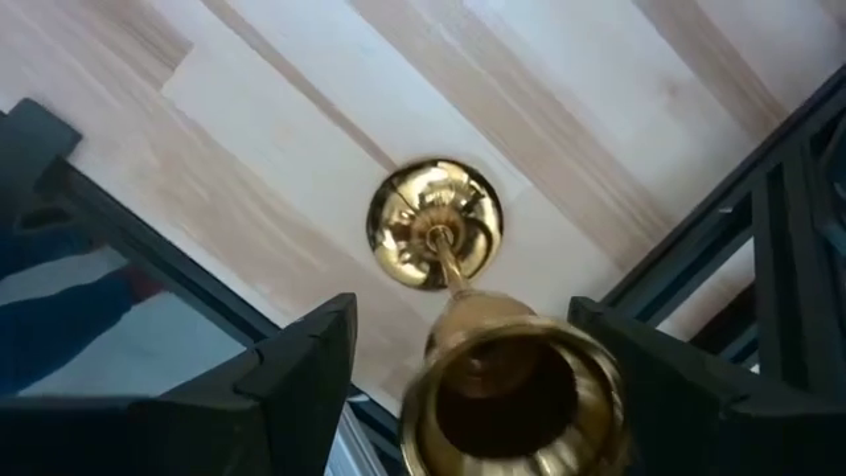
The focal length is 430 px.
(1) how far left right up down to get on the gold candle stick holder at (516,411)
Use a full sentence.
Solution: The horizontal and vertical correction to target the gold candle stick holder is 0.7cm right and 0.2cm down.
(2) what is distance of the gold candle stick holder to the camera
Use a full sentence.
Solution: The gold candle stick holder lies at roughly 7.9cm from the camera.
